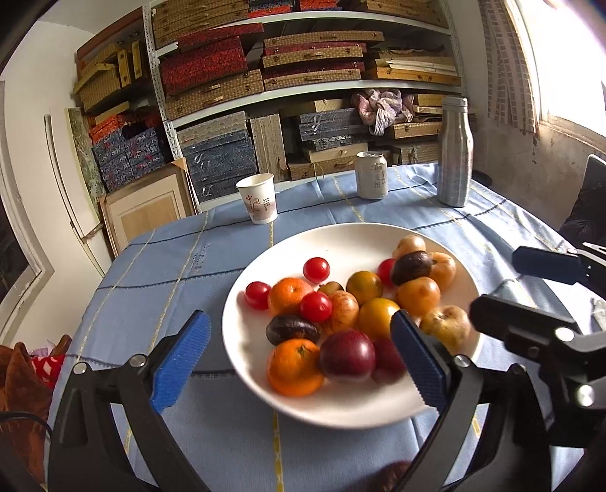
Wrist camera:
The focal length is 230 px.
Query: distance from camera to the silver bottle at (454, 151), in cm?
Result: Roughly 32.3 centimeters from the viewpoint.
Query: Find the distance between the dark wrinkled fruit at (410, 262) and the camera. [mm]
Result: The depth is 194 millimeters.
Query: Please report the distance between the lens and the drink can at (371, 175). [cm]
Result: Around 41.3 centimeters.
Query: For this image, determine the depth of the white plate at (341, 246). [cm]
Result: It's roughly 30.8 centimeters from the lens.
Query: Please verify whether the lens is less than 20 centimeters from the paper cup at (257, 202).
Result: no
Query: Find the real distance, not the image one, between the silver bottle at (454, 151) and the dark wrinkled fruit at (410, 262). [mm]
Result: The distance is about 290 millimeters.
